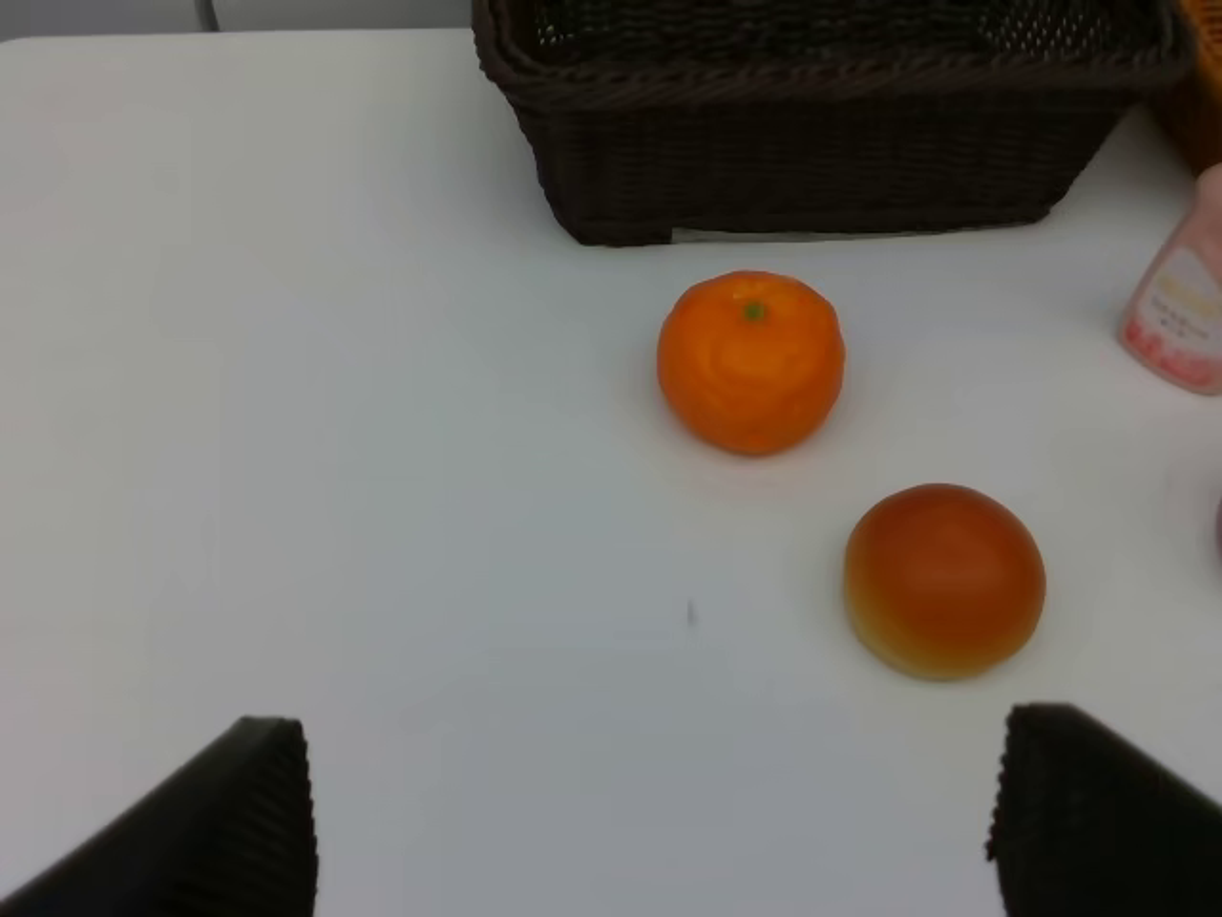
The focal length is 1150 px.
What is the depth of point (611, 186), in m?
0.471
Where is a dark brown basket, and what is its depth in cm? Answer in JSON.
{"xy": [821, 115], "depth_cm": 44.3}
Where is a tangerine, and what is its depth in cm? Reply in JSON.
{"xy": [749, 362], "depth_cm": 41.2}
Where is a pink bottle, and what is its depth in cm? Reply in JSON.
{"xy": [1175, 308], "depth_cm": 43.7}
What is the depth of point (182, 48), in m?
0.581
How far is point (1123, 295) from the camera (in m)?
0.492
